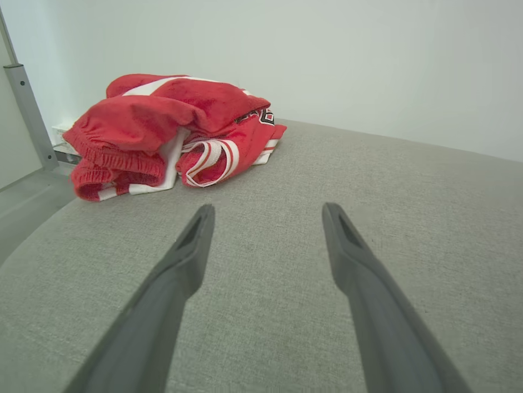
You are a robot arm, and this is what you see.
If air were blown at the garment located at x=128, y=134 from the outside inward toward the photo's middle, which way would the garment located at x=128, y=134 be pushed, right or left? right
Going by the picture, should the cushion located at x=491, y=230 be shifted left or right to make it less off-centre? left
